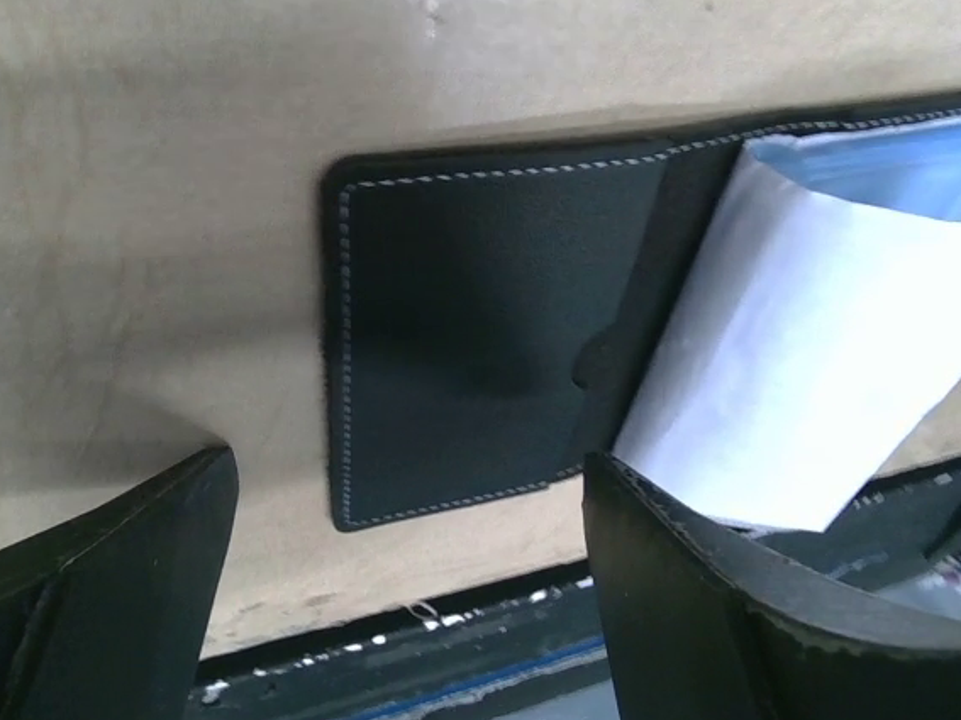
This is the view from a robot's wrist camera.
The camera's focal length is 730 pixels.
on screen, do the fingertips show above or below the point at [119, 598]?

Above

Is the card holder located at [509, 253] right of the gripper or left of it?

Right

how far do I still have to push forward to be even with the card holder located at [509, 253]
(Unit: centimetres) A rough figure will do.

Approximately 2 cm

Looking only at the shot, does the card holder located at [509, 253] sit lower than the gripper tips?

No

